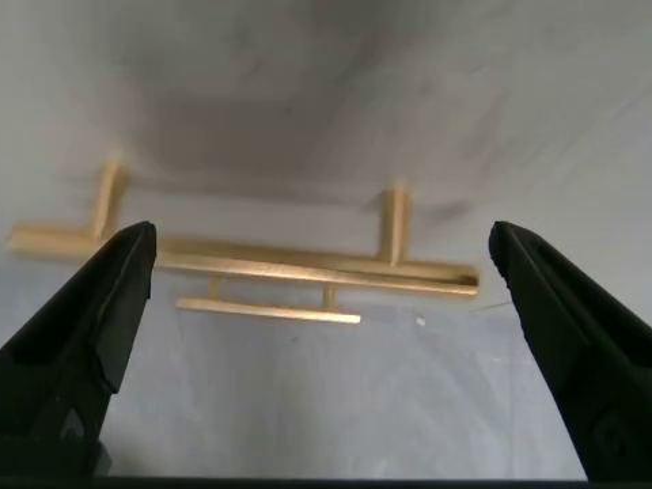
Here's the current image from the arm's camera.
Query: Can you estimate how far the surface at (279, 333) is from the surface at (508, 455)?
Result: approx. 11.8 in
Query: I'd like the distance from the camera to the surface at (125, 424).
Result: approx. 19.4 in
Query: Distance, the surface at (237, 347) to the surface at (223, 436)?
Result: approx. 4.0 in
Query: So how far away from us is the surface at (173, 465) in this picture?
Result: approx. 19.4 in
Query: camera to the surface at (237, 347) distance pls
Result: approx. 20.8 in
